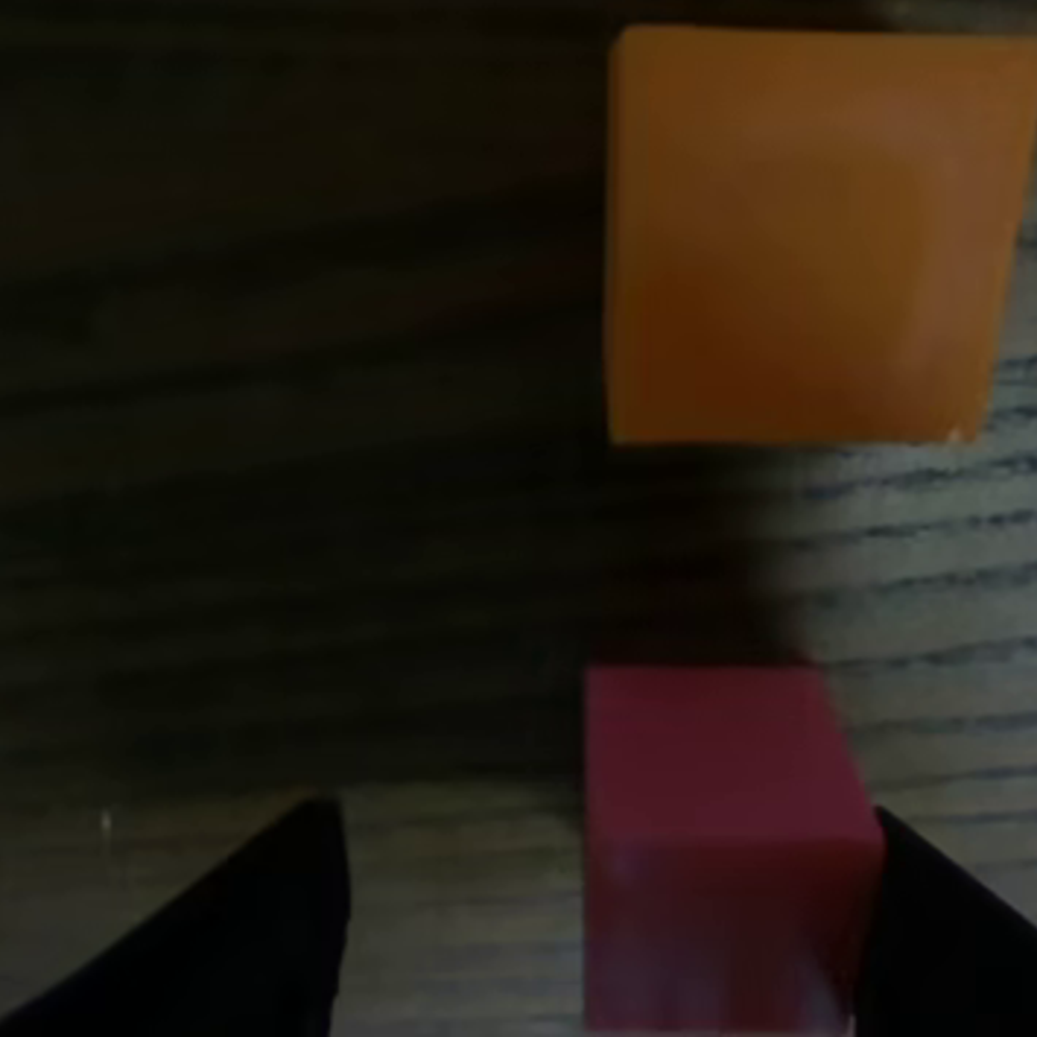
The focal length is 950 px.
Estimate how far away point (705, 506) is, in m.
0.096
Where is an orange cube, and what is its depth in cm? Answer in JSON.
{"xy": [819, 170], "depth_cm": 5.5}
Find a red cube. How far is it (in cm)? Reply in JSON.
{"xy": [734, 833], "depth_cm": 8.0}
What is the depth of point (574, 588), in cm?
9.9
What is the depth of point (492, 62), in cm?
7.9
